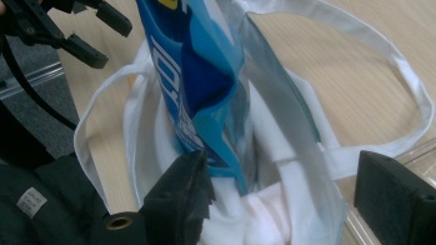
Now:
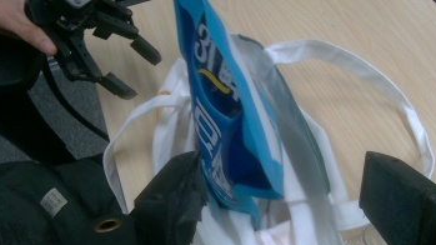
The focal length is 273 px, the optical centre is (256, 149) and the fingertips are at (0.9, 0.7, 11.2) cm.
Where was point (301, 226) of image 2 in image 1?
[293, 186]
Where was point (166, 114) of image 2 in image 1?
[137, 86]
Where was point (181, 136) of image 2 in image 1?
[153, 108]
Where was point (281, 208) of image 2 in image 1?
[270, 169]
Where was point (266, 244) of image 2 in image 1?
[255, 208]
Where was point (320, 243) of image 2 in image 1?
[316, 202]
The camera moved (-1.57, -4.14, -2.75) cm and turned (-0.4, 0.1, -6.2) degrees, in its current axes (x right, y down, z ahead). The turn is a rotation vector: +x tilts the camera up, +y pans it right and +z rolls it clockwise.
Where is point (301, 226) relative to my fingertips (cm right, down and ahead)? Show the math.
Same point in image 1: (293, 186)
Lens distortion: small
Without the rotation = (293, 186) rotated by (0.4, -0.1, 6.2) degrees = (288, 188)
Shift in y = 188 - 226 = -38 px
Pixels from centre = 188 - 149 = 39 px
Depth = (focal length * move down - pixels from centre * move ahead) / shift = (273 * (-4.14) - 39 * (-2.75)) / (-38) = (-1130.22 - (-107.25)) / (-38) = -1022.97 / (-38) = 26.9 cm
Right of the camera = (x - centre x) * depth / focal length = (301 - 256) * 26.9 / 273 = 4.4 cm
Down from the camera = (y - centre y) * depth / focal length = (226 - 149) * 26.9 / 273 = 7.6 cm
Offset = (right, down, depth) - fingertips = (4.4, 7.6, 26.9) - (0.9, 0.7, 11.2) = (3.5, 6.9, 15.7) cm
Between the fingers? no
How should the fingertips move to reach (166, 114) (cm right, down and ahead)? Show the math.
Same point in image 1: (137, 86)
Lens distortion: small
Without the rotation = (137, 86) rotated by (0.4, -0.1, 6.2) degrees = (144, 71)
Shift in y = 71 - 114 = -43 px
Pixels from centre = 71 - 149 = -78 px
Depth = (focal length * move down - pixels from centre * move ahead) / shift = (273 * (-4.14) - (-78) * (-2.75)) / (-43) = (-1130.22 - 214.5) / (-43) = -1344.72 / (-43) = 31.3 cm
Right of the camera = (x - centre x) * depth / focal length = (166 - 256) * 31.3 / 273 = -10.3 cm
Down from the camera = (y - centre y) * depth / focal length = (114 - 149) * 31.3 / 273 = -4.0 cm
Offset = (right, down, depth) - fingertips = (-10.3, -4.0, 31.3) - (0.9, 0.7, 11.2) = (-11.2, -4.7, 20.1) cm
Between the fingers? no
